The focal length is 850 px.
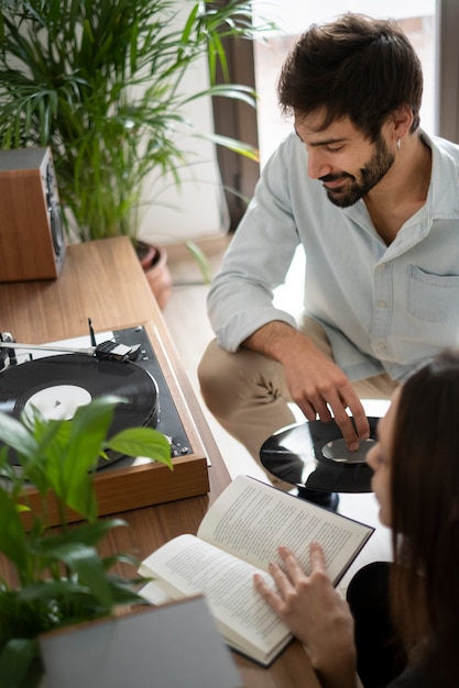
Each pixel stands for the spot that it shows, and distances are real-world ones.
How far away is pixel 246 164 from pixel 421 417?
2403 mm

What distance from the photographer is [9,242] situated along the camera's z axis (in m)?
1.77

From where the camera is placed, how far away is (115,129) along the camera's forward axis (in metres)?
2.17

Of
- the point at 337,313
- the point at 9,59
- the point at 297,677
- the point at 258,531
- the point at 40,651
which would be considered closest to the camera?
the point at 40,651

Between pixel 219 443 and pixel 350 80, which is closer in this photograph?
pixel 350 80

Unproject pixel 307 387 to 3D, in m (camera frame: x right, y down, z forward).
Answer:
(0.14, 0.08, 1.47)

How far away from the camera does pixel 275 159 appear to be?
1.79 meters

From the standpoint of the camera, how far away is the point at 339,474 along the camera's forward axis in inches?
48.6

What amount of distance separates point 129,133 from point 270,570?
1516 mm

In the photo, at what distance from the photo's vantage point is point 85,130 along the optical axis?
222 centimetres

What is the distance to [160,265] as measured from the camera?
256 centimetres

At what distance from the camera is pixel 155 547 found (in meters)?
1.09

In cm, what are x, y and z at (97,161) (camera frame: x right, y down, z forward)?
(-33, -46, 212)

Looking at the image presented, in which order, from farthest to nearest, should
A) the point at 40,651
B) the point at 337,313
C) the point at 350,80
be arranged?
the point at 337,313, the point at 350,80, the point at 40,651

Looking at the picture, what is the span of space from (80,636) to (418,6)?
2.79 metres

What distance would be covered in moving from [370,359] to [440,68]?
5.33 feet

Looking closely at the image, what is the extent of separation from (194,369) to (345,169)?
1.04 meters

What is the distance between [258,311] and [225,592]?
752 mm

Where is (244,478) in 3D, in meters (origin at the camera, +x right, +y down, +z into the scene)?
(0.02, 0.18, 1.17)

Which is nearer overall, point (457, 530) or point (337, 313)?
point (457, 530)

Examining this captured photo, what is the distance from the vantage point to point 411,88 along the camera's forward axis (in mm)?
1574

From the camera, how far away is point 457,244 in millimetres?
1653

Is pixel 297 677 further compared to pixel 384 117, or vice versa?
pixel 384 117
